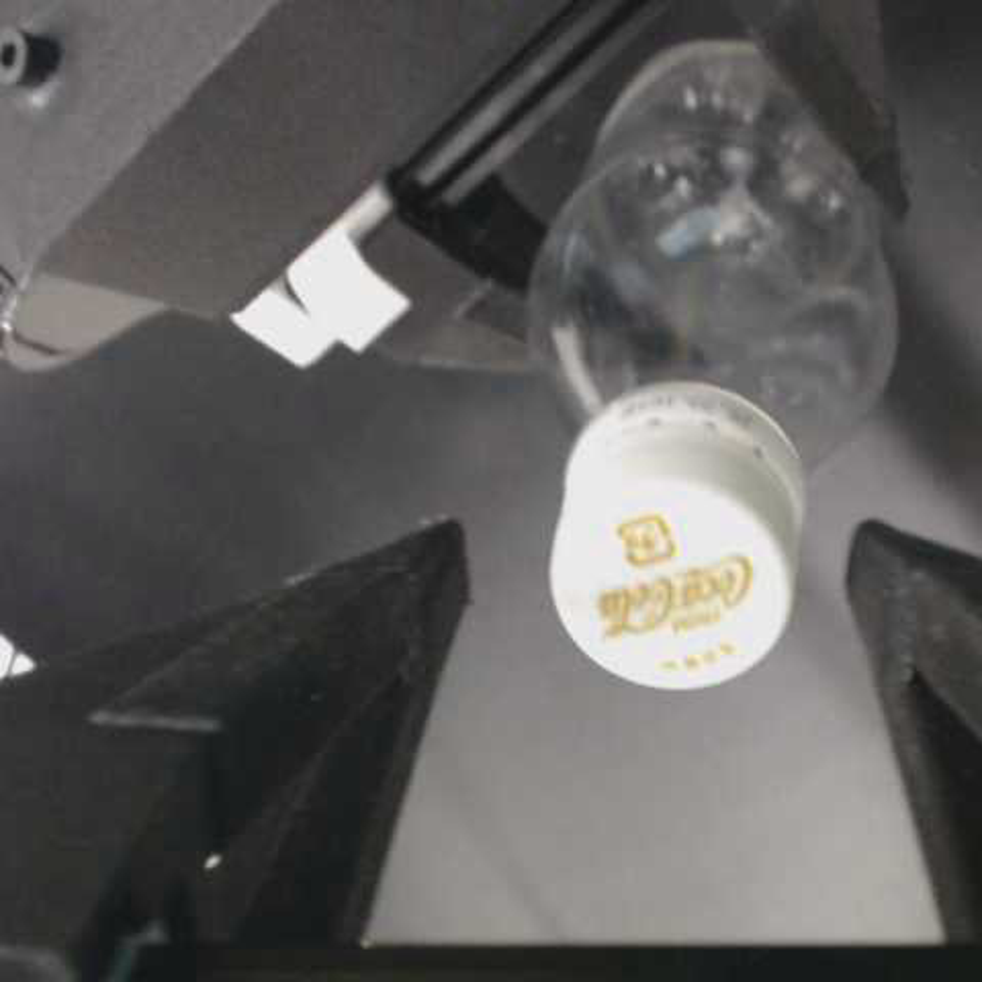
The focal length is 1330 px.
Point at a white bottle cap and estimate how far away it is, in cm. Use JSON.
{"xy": [684, 481], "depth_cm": 16.2}
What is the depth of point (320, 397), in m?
0.378
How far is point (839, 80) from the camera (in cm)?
24.1
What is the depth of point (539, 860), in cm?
46.6
